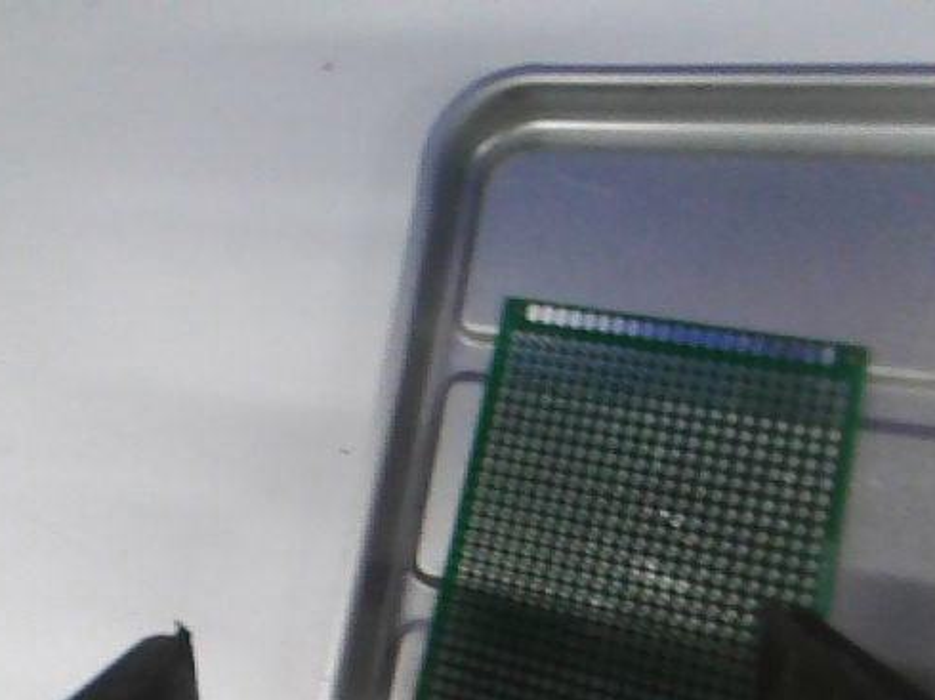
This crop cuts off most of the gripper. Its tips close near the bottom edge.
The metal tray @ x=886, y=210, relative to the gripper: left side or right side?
Right.
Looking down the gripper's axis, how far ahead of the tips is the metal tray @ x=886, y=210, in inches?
~2.4 in.
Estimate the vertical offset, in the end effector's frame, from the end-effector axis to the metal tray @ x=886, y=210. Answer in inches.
Up 2.0 in.
